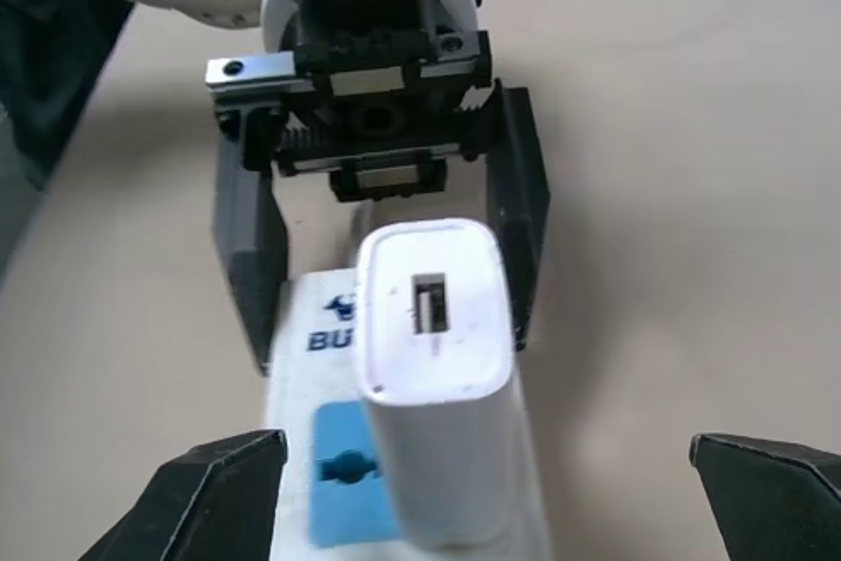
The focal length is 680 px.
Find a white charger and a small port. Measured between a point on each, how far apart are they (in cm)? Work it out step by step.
White charger: pixel (435, 365), depth ≈ 10.0 cm
Small port: pixel (431, 298), depth ≈ 11.0 cm
Difference across the image ≈ 1.1 cm
Depth difference = 11.0 - 10.0 = 1.0 cm
Distance = sqrt(difference across the image^2 + depth difference^2) = sqrt(1.1^2 + 1.0^2) = 1.5 cm
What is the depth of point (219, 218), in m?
0.17
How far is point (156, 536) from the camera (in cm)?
6.6
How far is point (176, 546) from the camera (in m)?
0.07
